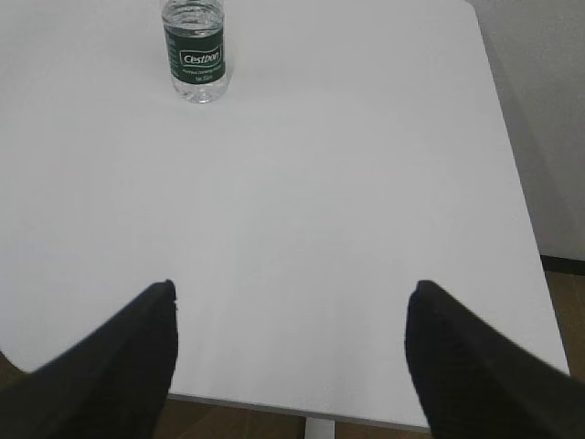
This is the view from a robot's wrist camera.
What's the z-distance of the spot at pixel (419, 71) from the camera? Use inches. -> 22.3 inches
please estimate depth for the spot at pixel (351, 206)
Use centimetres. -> 42.5 centimetres
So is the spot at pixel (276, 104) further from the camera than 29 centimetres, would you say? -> yes
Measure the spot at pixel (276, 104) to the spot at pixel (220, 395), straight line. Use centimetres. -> 31.8 centimetres
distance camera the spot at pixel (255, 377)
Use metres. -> 0.319 metres
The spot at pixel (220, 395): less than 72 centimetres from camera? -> yes
